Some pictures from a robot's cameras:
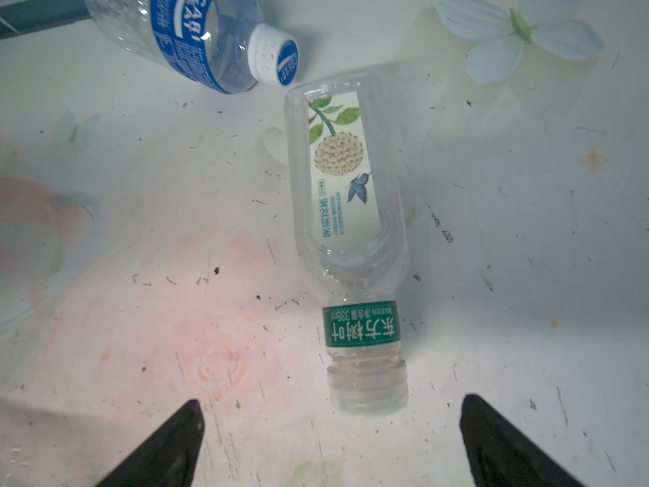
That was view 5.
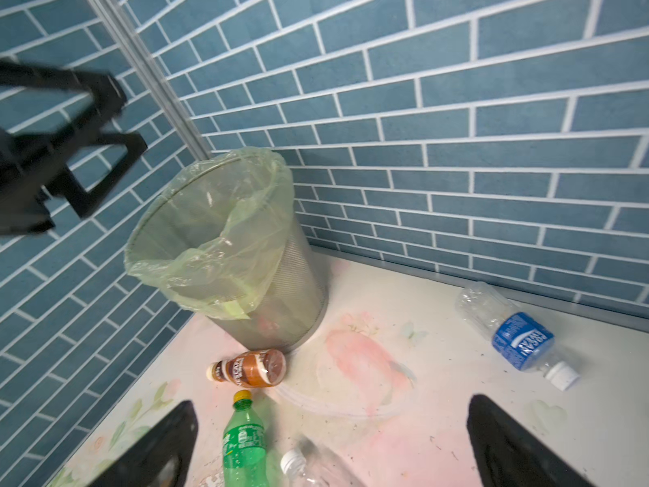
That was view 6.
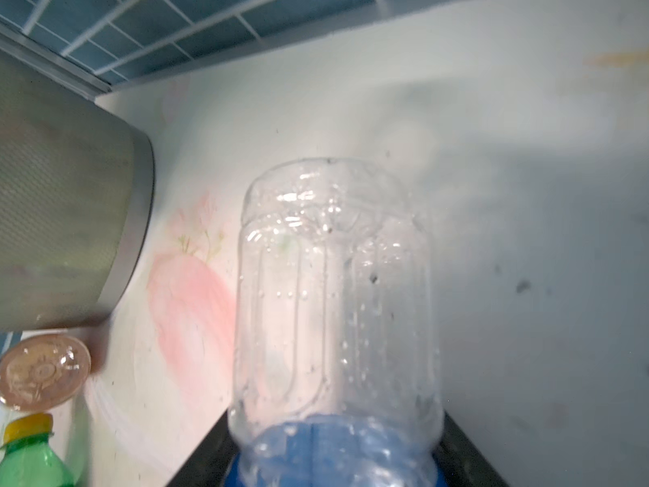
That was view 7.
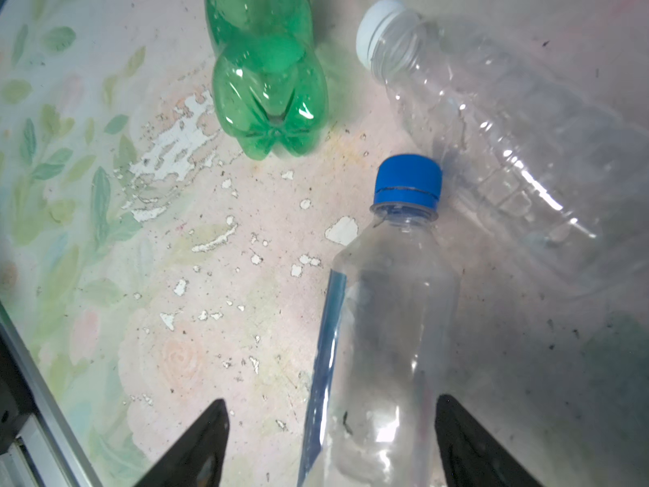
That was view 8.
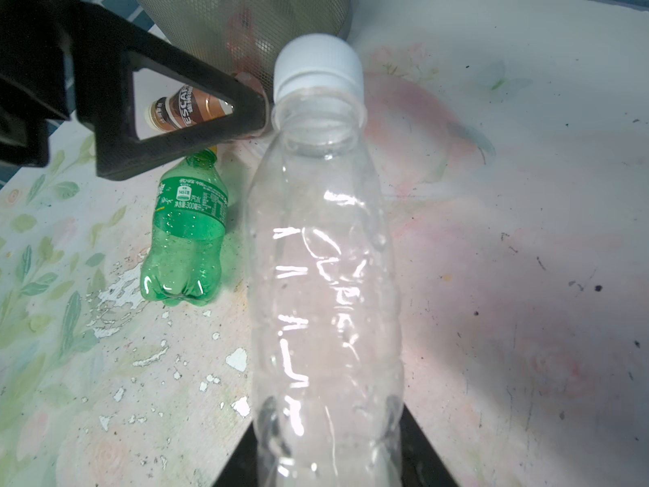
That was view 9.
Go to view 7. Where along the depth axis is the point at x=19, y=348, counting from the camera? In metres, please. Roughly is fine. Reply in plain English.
The estimated depth of the point at x=19, y=348 from the camera is 0.22 meters.

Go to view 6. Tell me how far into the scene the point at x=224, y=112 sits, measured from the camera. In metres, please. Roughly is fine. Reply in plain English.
The depth of the point at x=224, y=112 is 0.59 meters.

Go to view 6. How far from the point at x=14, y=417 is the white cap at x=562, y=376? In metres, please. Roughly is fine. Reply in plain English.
The direct distance between the white cap at x=562, y=376 and the point at x=14, y=417 works out to 0.91 meters.

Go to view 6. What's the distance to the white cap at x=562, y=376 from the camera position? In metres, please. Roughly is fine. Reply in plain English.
Along the camera's viewing axis, the white cap at x=562, y=376 is 0.33 meters out.

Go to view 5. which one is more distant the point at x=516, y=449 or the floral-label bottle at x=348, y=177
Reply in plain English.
Of the point at x=516, y=449 and the floral-label bottle at x=348, y=177, the one farther from the camera is the floral-label bottle at x=348, y=177.

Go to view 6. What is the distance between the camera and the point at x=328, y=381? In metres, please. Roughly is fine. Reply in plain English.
From where the picture was taken, the point at x=328, y=381 is about 0.47 meters away.

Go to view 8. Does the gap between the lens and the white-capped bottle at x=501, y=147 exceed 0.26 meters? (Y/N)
N.

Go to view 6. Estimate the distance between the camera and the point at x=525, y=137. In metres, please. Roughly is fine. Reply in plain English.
From where the picture was taken, the point at x=525, y=137 is about 0.32 meters away.

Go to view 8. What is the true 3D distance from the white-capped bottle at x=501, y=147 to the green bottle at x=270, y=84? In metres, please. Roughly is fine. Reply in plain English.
From the white-capped bottle at x=501, y=147 to the green bottle at x=270, y=84 it is 0.12 meters.

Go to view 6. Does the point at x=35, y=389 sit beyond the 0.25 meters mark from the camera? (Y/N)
Y.

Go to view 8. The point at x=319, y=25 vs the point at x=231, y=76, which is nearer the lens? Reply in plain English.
In the depth comparison of the point at x=319, y=25 and the point at x=231, y=76, the closer one is the point at x=231, y=76.

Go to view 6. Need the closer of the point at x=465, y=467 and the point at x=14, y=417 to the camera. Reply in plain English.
Of the two, the point at x=465, y=467 and the point at x=14, y=417, the one nearest the camera is the point at x=465, y=467.

